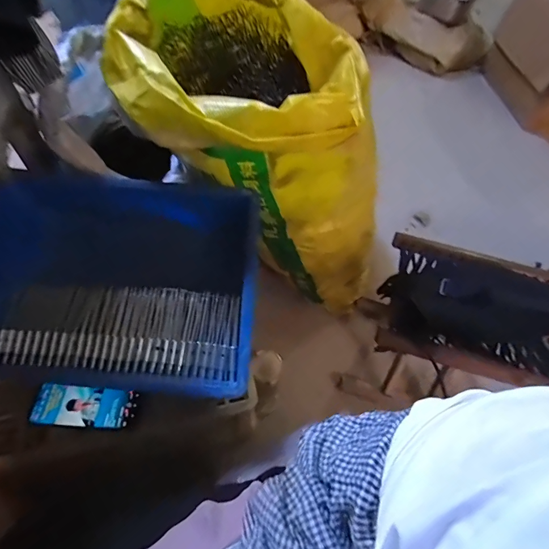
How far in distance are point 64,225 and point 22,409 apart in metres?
0.298

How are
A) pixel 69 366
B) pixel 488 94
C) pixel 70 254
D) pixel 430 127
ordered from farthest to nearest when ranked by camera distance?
1. pixel 430 127
2. pixel 488 94
3. pixel 70 254
4. pixel 69 366

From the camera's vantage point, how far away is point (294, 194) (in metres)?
0.570

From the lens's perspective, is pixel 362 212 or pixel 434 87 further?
pixel 434 87

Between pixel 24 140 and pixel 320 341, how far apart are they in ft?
2.403

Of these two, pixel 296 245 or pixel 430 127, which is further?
pixel 430 127

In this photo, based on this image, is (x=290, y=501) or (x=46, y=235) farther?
(x=46, y=235)

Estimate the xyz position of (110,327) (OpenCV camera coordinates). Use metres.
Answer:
(-0.249, 0.081, 0.577)

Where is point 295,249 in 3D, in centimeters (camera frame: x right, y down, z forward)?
(4.2, -5.0, 76.5)

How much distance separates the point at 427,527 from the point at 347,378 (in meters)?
0.768

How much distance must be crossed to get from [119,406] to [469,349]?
0.581 m

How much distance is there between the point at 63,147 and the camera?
0.585m

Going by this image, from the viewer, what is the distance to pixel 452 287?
640 millimetres

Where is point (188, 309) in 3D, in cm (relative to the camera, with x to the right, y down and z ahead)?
(-13.7, 5.6, 60.2)

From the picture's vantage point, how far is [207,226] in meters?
0.629

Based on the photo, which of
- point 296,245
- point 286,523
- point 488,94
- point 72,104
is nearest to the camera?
point 286,523

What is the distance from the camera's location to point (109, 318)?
583 mm

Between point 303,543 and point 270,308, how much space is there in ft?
2.317

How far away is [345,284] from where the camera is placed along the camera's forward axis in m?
0.941

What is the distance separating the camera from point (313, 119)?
1.458 feet

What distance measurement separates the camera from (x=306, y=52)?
0.558m

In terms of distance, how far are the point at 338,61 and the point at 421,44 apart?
153.7cm

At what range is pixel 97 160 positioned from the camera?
602mm
